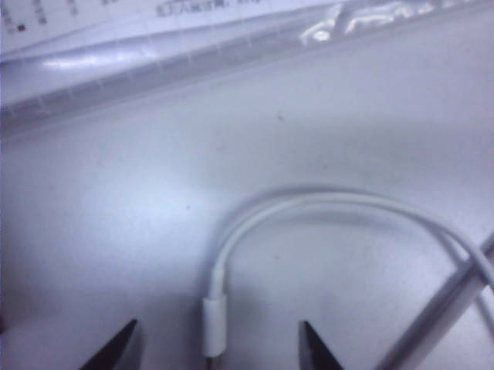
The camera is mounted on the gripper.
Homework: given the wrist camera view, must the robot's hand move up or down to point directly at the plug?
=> Down.
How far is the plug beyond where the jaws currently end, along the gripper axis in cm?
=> About 1.6 cm.
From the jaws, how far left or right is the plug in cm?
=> Left by 0.4 cm.
